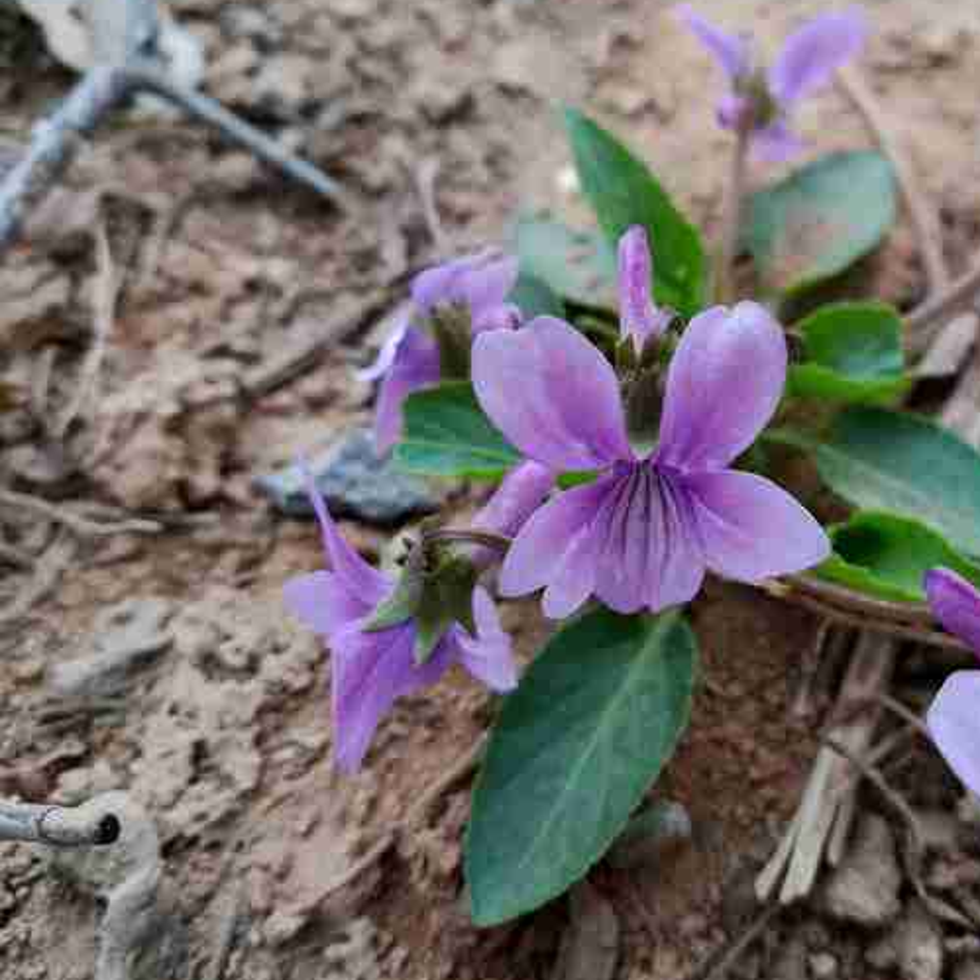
### The spot at (x=900, y=780) closer than 6 cm to the lens? (yes/no)
no

### The small rock located at (x=350, y=486) closer than 20 cm to the lens? (yes/no)
yes

### The green leaf located at (x=574, y=757) closer than 20 cm to the lens? (yes/no)
yes

### The spot at (x=118, y=462) closer than 6.9 cm to the lens? (yes/no)
no

